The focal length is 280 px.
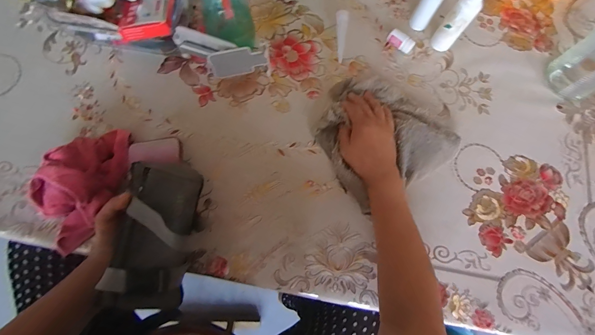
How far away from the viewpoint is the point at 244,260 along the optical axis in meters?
0.42

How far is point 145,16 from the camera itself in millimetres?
429

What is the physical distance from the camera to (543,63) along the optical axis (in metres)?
0.53

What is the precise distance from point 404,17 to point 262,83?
0.31m

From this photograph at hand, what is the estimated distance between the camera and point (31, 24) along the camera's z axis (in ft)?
1.69

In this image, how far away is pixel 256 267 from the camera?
0.42 metres

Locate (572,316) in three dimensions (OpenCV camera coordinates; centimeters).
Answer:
(40.5, 21.9, 41.5)

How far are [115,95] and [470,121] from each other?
2.012ft

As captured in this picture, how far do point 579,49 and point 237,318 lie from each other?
3.227 ft

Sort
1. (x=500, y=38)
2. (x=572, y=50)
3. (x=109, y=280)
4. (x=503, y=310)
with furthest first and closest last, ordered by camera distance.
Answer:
1. (x=500, y=38)
2. (x=572, y=50)
3. (x=503, y=310)
4. (x=109, y=280)

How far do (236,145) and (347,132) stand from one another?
18.0cm

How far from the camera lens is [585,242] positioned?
0.44m

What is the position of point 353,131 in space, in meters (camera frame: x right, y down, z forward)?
(0.086, -0.055, 0.436)

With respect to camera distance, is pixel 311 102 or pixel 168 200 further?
pixel 311 102

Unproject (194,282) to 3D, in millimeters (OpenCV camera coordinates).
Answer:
(-307, 341, 837)

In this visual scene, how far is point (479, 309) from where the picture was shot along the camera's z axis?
1.356ft

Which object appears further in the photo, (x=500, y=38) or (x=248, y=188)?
(x=500, y=38)

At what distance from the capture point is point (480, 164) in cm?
47.2

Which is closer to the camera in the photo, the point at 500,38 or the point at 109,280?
the point at 109,280

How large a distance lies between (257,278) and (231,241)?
0.07 metres

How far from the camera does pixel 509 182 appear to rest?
0.47 metres

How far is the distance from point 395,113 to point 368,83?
0.07m

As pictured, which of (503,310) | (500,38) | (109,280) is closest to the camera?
(109,280)
